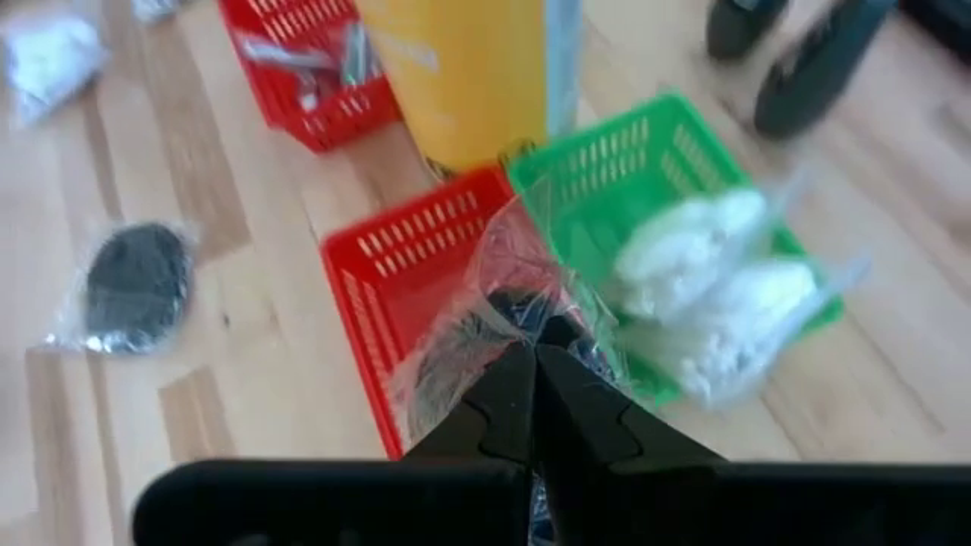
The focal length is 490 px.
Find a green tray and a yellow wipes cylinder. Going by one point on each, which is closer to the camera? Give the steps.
Green tray: pixel (598, 181), depth ≈ 32.2 cm
Yellow wipes cylinder: pixel (477, 53), depth ≈ 20.9 cm
Comparison: 20.9 < 32.2
Answer: yellow wipes cylinder
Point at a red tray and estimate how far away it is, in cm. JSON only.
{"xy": [301, 23], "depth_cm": 40.6}
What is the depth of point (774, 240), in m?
0.245
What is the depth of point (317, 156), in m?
0.372
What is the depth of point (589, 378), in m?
0.084
